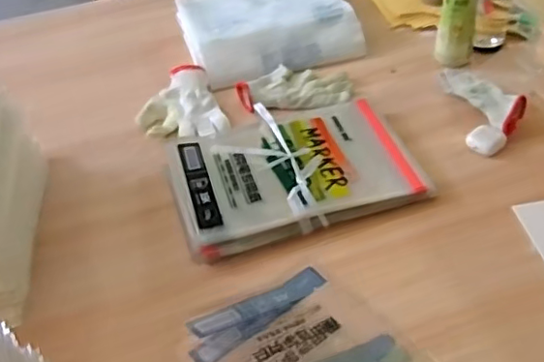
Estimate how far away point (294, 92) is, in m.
0.968
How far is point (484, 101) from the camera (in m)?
0.895
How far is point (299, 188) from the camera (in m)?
0.804
